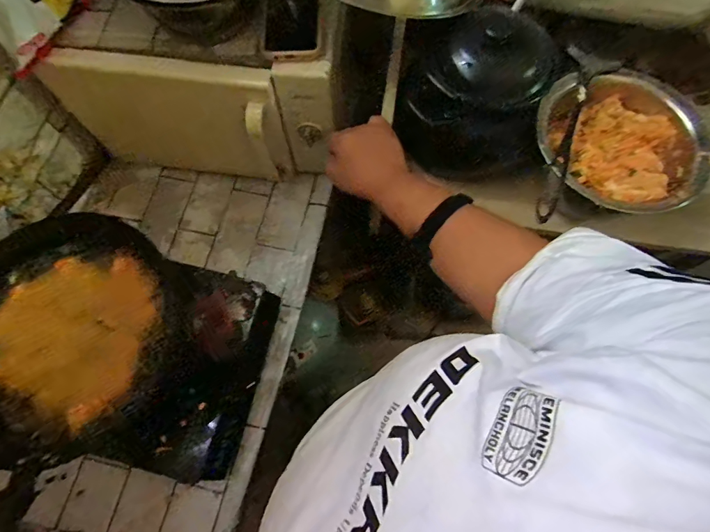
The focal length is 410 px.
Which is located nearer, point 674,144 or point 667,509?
point 667,509

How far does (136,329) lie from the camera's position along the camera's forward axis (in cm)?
57.5

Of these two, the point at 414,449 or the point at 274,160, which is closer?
the point at 414,449

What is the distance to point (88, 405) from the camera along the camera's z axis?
52.2 centimetres

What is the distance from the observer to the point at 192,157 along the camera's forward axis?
775 mm

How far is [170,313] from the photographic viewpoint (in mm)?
607

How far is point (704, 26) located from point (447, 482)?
31.16 inches

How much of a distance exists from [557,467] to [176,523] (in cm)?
61.2

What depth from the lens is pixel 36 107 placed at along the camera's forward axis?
68.4 cm

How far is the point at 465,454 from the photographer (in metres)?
0.254

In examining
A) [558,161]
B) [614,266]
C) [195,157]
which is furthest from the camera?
[195,157]

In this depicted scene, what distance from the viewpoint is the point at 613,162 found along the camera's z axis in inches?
22.07

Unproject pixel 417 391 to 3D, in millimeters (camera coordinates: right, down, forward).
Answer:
(49, 98, 322)

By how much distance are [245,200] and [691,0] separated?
0.779 metres

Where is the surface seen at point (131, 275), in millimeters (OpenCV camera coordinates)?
(-318, 13, 595)

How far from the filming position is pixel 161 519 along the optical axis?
635 mm

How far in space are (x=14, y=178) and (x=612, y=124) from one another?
91.0 centimetres

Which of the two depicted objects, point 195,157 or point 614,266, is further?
point 195,157

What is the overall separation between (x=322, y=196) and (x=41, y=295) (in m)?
0.439

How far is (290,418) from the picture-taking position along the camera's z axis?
2.523 ft

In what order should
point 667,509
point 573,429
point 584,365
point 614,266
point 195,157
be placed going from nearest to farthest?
point 667,509 → point 573,429 → point 584,365 → point 614,266 → point 195,157

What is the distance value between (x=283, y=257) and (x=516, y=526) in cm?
59.4

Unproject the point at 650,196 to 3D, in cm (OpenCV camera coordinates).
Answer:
(36.5, -8.6, 49.9)
